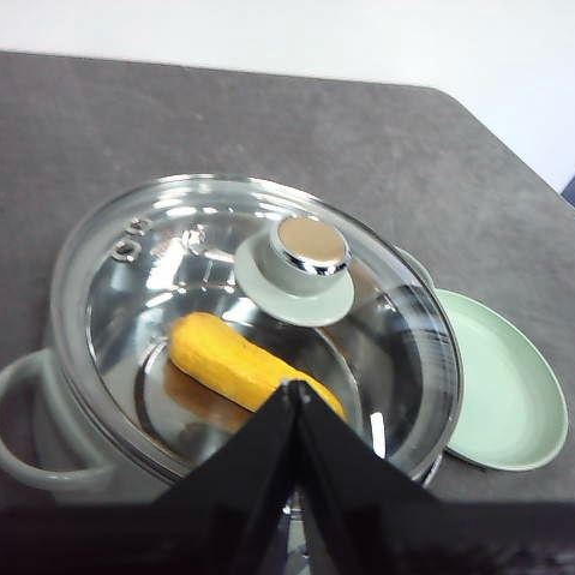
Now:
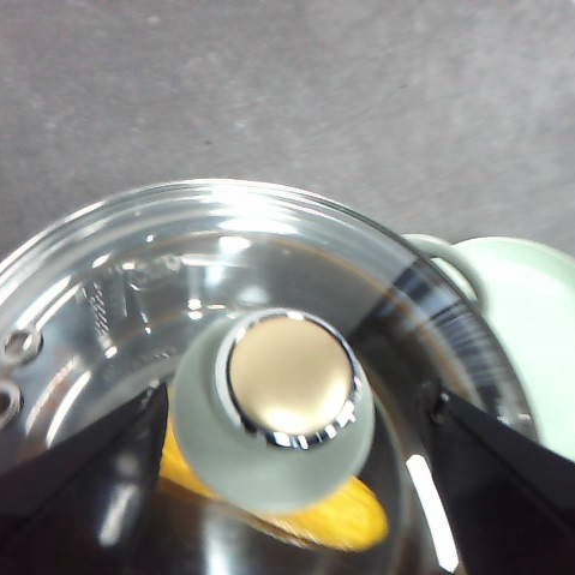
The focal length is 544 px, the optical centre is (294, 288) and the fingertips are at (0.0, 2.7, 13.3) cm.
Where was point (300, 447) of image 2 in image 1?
[313, 273]
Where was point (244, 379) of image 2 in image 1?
[287, 239]
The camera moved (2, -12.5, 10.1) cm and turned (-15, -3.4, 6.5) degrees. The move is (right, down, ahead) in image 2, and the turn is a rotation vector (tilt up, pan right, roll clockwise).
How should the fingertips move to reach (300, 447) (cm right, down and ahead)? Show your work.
Same point in image 1: (313, 273)
Lens distortion: small
Corrected for the turn = (313, 273) rotated by (15, 3.4, -6.5) degrees = (337, 122)
Shift in y = 122 - 447 = -325 px
Pixels from centre = 122 - 288 = -166 px
Depth = (focal length × move down - pixels from centre × move ahead) / shift = (544 × (-12.5) - (-166) × 10.1) / (-325) = (-6800 - (-1676.6)) / (-325) = -5123.4 / (-325) = 15.8 cm
Right of the camera = (x - centre x) × depth / focal length = (300 - 294) × 15.8 / 544 = 0.2 cm
Down from the camera = (y - centre y) × depth / focal length = (447 - 288) × 15.8 / 544 = 4.6 cm
Offset = (right, down, depth) - fingertips = (0.2, 4.6, 15.8) - (0.0, 2.7, 13.3) = (0.2, 1.9, 2.5) cm
Between the fingers? no
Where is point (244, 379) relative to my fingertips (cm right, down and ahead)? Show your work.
Same point in image 1: (287, 239)
Lens distortion: small
Corrected for the turn = (287, 239) rotated by (15, 3.4, -6.5) degrees = (306, 88)
Shift in y = 88 - 379 = -291 px
Pixels from centre = 88 - 288 = -200 px
Depth = (focal length × move down - pixels from centre × move ahead) / shift = (544 × (-12.5) - (-200) × 10.1) / (-291) = (-6800 - (-2020)) / (-291) = -4780 / (-291) = 16.4 cm
Right of the camera = (x - centre x) × depth / focal length = (244 - 294) × 16.4 / 544 = -1.5 cm
Down from the camera = (y - centre y) × depth / focal length = (379 - 288) × 16.4 / 544 = 2.7 cm
Offset = (right, down, depth) - fingertips = (-1.5, 2.7, 16.4) - (0.0, 2.7, 13.3) = (-1.5, 0.0, 3.1) cm
Between the fingers? no
